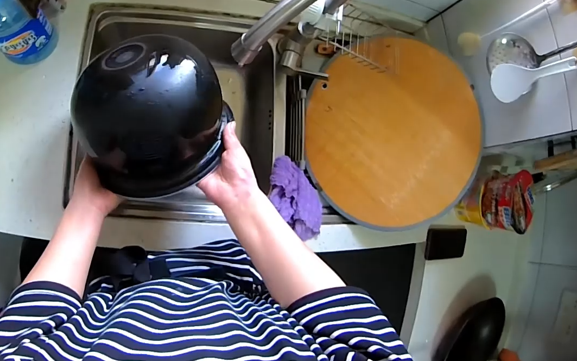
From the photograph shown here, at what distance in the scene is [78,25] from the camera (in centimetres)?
50.1

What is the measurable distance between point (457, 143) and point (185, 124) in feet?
1.780

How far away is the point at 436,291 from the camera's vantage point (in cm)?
81.1

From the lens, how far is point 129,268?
1.367 feet

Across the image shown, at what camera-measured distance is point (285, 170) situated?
66.4 centimetres

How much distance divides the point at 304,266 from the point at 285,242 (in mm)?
38

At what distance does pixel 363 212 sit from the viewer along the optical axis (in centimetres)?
68.4

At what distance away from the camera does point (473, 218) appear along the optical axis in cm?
76.0

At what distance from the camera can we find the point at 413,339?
31.11 inches

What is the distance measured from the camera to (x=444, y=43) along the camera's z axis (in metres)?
0.704

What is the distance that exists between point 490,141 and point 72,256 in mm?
761

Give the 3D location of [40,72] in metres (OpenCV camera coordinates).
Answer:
(-0.466, -0.200, 0.482)

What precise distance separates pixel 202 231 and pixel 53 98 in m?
0.378

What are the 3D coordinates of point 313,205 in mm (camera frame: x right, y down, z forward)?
(50, 49, 655)

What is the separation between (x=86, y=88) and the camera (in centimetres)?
36.6

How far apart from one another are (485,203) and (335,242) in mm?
380

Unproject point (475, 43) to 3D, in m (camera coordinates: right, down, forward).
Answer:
(0.439, -0.269, 0.615)
